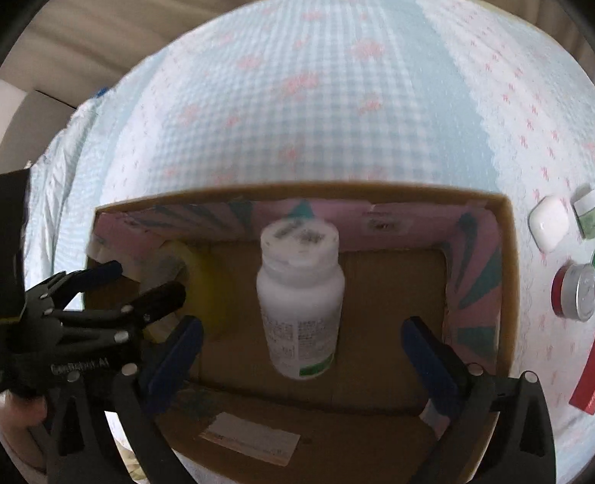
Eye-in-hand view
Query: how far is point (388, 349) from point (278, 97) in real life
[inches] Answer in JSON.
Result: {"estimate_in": 9.8}
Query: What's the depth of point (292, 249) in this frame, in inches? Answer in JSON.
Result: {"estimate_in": 3.8}
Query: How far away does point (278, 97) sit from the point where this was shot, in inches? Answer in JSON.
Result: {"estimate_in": 8.3}
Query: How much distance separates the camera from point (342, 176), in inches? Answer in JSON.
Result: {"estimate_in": 7.0}
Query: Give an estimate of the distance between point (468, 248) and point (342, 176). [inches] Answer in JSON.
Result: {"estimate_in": 4.3}
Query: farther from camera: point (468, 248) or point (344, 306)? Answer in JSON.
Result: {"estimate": "point (344, 306)"}
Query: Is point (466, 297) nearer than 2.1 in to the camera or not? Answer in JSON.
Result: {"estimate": false}
